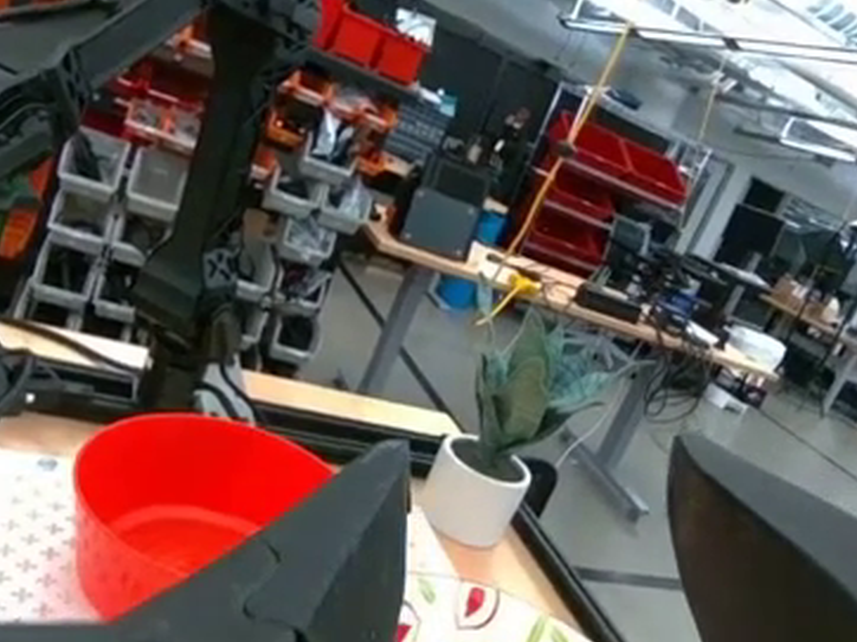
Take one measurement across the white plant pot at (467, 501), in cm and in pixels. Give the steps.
Real span ≈ 9.0 cm
Opposite edges: (430, 471), (512, 513)
Span in pixels = √((512 − 430)² + (513 − 471)²) = 92 px
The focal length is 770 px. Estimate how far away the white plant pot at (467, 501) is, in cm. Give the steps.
Distance from the camera = focal length × real span / span in pixels = 770 × 9.0 / 92 = 75.3 cm
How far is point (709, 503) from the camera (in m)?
0.090
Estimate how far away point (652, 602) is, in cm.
260.6
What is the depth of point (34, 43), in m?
0.435
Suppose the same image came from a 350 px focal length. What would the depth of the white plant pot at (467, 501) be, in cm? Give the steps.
Distance from the camera = focal length × real span / span in pixels = 350 × 9.0 / 92 = 34.2 cm
